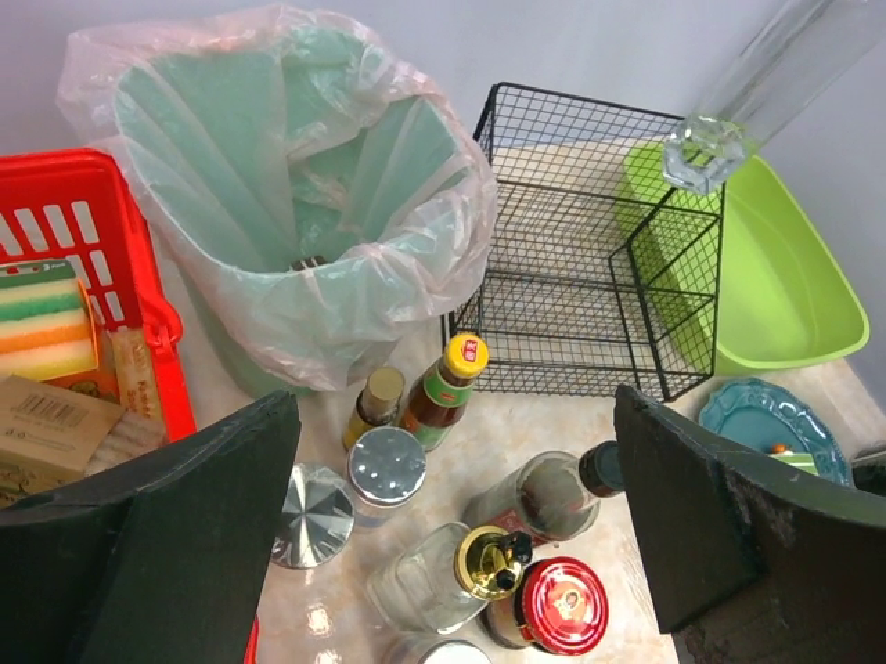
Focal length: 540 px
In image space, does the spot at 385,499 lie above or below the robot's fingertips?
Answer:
The spot at 385,499 appears below the robot's fingertips in the 2D image.
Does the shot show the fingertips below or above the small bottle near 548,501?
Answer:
In the shot, the fingertips are above the small bottle near 548,501.
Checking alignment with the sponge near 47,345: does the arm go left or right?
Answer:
The sponge near 47,345? left.
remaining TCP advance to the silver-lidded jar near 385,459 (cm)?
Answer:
The silver-lidded jar near 385,459: 10 cm.
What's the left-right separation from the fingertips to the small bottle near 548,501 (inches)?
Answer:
Just about 3 in to the right.
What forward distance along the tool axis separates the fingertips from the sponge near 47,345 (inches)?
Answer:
About 6 in along the axis.
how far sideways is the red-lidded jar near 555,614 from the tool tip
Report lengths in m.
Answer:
Just about 0.07 m to the right.
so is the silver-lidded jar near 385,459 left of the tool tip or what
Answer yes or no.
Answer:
yes
